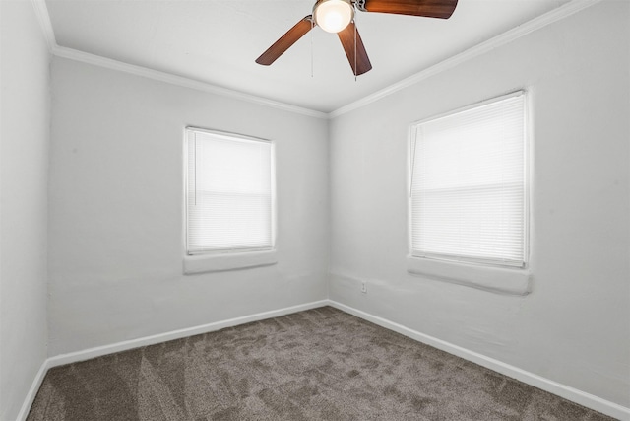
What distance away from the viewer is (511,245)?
2.38 metres

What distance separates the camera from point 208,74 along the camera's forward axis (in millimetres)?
3043

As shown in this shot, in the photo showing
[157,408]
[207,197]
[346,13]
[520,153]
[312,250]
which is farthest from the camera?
[312,250]

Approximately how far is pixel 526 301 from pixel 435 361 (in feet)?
2.85

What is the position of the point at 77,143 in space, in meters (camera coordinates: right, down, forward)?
(-2.03, -0.57, 2.62)

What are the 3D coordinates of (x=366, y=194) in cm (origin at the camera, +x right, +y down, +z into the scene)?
(61, -19, 365)

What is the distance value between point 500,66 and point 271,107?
7.94 feet

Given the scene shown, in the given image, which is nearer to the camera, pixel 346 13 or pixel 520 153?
pixel 346 13

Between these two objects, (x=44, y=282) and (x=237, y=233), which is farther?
(x=237, y=233)

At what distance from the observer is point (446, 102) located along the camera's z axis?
9.29 feet

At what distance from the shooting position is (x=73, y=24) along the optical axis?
2244 mm

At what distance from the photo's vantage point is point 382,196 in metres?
3.45

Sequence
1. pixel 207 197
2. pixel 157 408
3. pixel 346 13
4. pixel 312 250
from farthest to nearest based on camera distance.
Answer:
pixel 312 250, pixel 207 197, pixel 157 408, pixel 346 13

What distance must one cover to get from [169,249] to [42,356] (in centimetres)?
120

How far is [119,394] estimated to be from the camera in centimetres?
210

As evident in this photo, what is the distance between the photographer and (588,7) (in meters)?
1.99

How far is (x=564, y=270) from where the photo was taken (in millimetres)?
2088

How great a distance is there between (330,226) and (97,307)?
2689 mm

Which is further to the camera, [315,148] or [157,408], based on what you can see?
[315,148]

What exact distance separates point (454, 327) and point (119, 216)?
10.4 feet

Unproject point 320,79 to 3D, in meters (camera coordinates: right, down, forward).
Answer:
(0.06, -1.35, 3.17)

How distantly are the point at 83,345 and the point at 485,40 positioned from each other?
13.8ft

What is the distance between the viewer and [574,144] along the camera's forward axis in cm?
205
